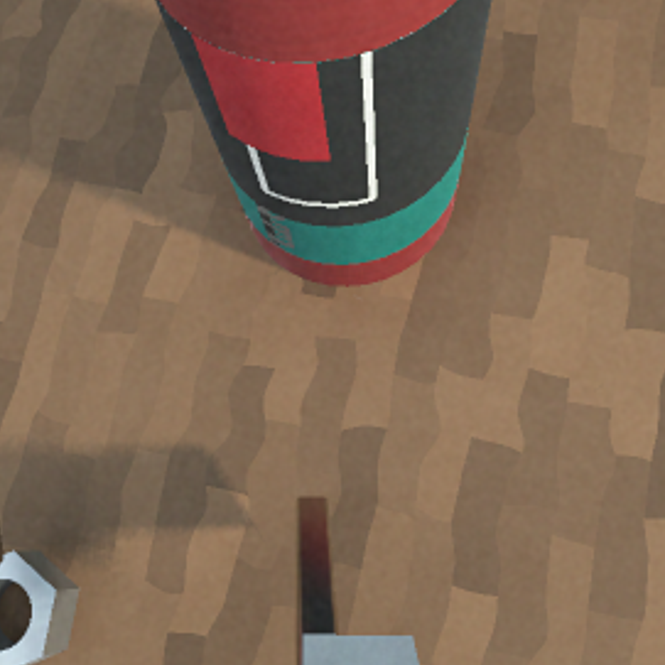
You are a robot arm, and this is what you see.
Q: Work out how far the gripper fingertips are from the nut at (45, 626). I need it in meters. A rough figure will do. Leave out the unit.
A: 0.04
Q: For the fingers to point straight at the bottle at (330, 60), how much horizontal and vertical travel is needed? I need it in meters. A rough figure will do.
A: right 0.04, then up 0.10
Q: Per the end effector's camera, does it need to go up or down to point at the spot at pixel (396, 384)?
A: up
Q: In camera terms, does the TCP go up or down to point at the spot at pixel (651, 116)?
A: up
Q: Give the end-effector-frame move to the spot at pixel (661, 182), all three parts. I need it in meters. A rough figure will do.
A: right 0.13, then up 0.07, then forward 0.06
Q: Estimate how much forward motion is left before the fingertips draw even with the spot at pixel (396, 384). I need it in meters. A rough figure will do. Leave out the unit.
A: 0.03
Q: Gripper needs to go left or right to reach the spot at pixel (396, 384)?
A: right
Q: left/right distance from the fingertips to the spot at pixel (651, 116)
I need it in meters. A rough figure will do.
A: right 0.13
